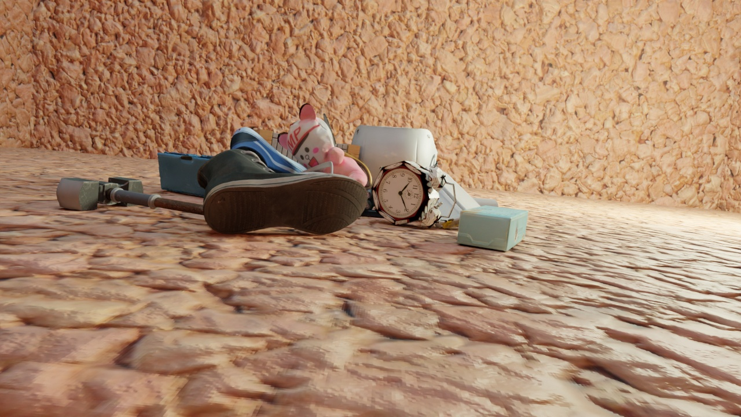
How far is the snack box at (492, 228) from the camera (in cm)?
83.0
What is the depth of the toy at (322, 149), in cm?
114.1
